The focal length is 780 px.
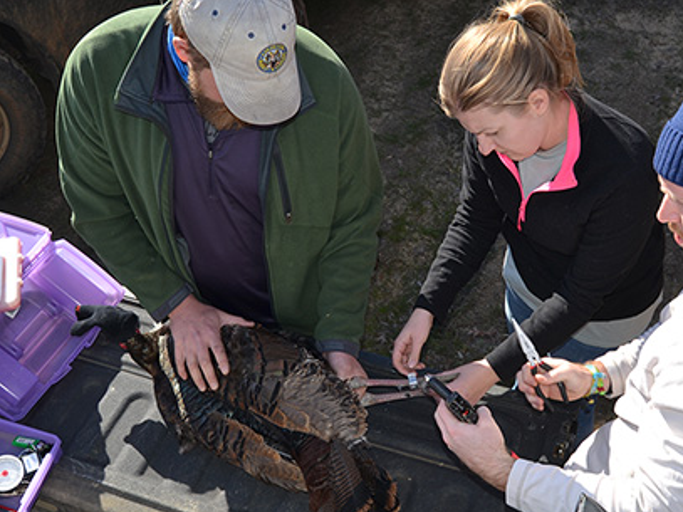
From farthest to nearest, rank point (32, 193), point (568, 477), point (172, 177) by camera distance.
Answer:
point (32, 193), point (172, 177), point (568, 477)

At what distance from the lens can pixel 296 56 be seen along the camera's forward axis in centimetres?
256

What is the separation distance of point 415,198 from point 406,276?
653 millimetres

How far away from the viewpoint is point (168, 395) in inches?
123

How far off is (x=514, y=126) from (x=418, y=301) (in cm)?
92

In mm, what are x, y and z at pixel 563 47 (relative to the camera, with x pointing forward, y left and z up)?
(2487, -715, 671)

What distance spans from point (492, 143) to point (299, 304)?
102 centimetres

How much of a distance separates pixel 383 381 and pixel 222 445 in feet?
2.15

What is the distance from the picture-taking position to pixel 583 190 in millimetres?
2533

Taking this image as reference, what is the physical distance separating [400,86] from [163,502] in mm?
3965

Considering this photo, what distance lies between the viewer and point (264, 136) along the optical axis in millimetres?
2551

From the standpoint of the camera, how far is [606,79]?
5.91m

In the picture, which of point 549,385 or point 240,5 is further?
point 549,385

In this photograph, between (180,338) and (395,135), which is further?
(395,135)

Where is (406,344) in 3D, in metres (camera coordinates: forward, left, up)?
(3.03, -0.26, -0.35)

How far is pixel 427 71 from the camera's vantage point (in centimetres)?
613

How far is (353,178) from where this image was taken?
2797 millimetres

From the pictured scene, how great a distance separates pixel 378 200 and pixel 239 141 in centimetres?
64

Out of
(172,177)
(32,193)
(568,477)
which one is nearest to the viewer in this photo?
(568,477)

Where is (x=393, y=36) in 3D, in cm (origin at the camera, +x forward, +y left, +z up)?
(648, -43, 183)

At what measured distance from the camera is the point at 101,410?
3.30 metres

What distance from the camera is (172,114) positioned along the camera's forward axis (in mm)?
2582

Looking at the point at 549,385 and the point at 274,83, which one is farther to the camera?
the point at 549,385
